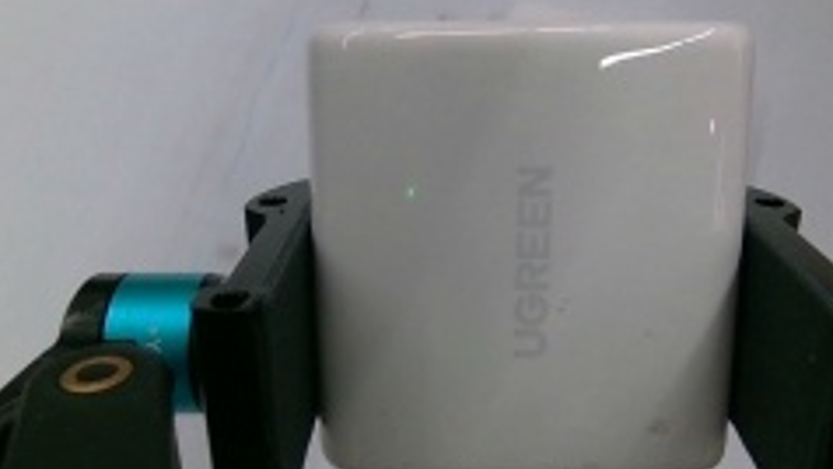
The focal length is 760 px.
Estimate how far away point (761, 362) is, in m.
0.085
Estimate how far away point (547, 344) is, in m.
0.090
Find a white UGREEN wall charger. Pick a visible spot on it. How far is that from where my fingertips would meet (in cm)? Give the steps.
Where the fingertips would meet: at (509, 281), depth ≈ 11.4 cm
White UGREEN wall charger: at (530, 148), depth ≈ 8.5 cm
Ahead = object depth - fingertip depth = 8.5 - 11.4 = -2.9 cm
Right of the fingertips ≈ 0.0 cm
Down from the fingertips ≈ -1.7 cm
Distance = sqrt(ahead^2 + right^2 + down^2) = sqrt((-2.9)^2 + 0.0^2 + (-1.7)^2) = 3.4 cm
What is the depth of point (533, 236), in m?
0.087
